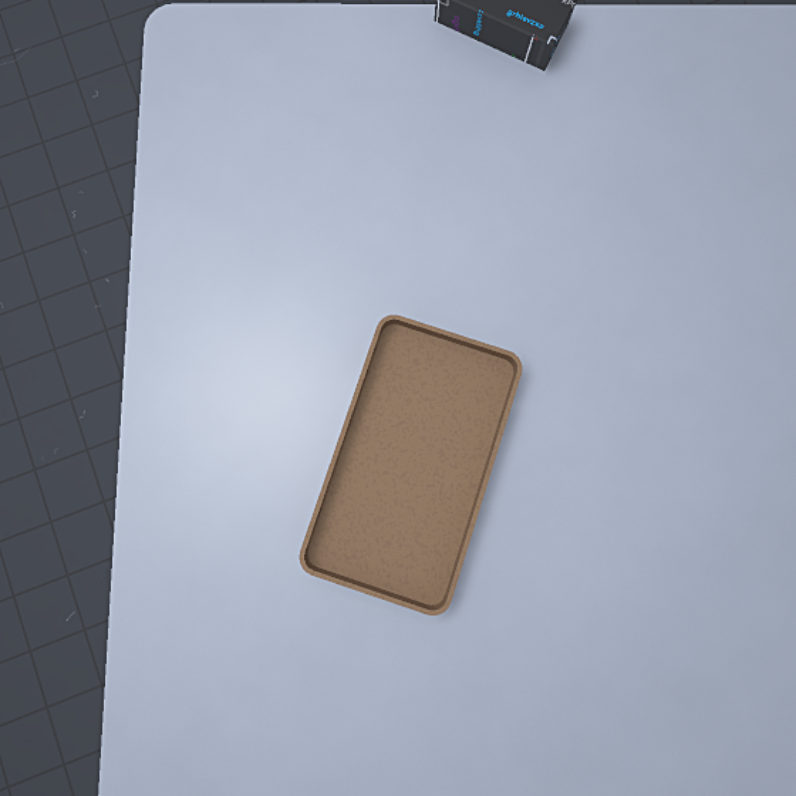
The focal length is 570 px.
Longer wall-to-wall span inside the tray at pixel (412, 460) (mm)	116mm
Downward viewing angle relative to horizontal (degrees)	83°
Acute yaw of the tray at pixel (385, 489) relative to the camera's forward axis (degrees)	19°
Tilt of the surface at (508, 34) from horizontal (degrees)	89°
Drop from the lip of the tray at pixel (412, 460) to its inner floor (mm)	9mm
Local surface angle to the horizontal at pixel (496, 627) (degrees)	0°
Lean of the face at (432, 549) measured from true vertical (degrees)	90°
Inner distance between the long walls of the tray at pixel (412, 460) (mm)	64mm
